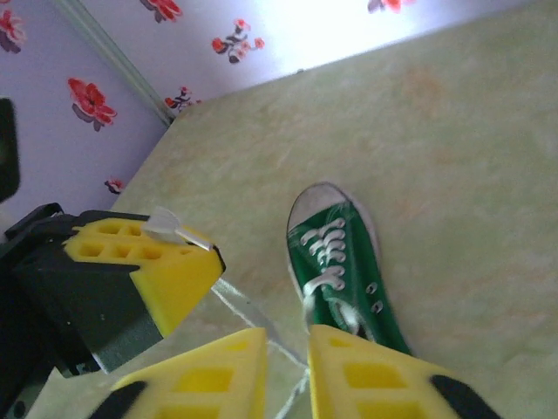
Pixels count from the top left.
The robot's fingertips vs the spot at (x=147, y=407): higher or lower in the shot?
higher
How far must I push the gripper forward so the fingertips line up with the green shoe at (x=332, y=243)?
approx. 19.0 cm
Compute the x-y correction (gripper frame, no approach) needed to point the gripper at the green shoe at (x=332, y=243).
right by 4.3 cm / down by 8.0 cm
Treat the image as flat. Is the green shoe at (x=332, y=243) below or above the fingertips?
above
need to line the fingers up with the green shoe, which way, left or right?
right
